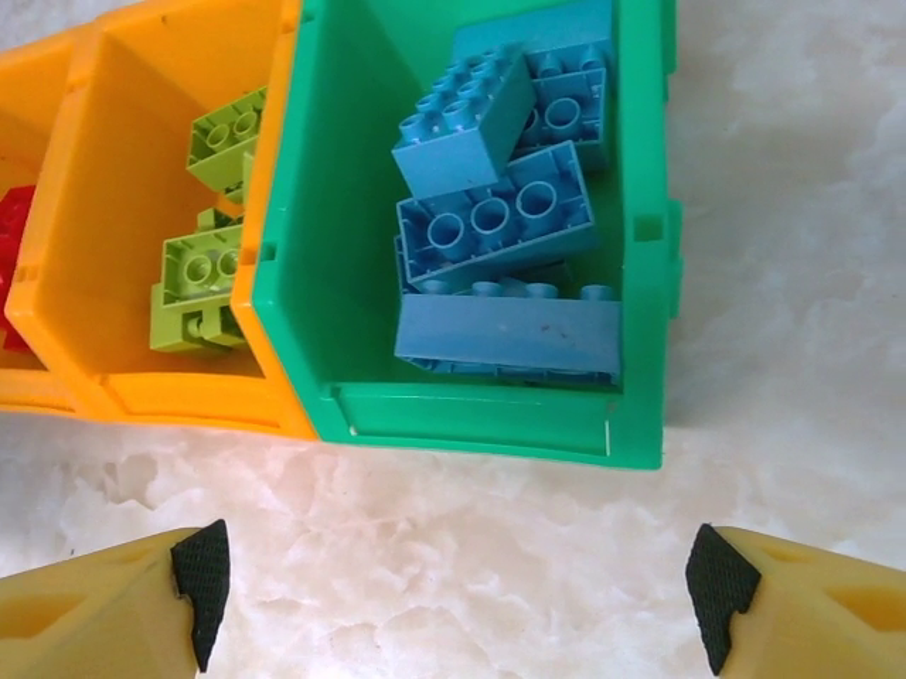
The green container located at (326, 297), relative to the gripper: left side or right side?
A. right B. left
B.
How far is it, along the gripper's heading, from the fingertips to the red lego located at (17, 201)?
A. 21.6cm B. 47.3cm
A.
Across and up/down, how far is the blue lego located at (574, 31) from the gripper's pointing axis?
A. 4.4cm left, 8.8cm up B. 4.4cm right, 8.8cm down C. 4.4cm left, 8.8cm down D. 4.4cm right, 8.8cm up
D.
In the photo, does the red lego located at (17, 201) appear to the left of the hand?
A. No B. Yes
B.
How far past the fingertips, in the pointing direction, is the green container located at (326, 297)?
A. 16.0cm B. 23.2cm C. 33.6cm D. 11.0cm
D.
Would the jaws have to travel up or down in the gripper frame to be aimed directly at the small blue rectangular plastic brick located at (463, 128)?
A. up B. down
A.
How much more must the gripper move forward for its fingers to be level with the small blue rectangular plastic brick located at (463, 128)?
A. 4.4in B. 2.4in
A.
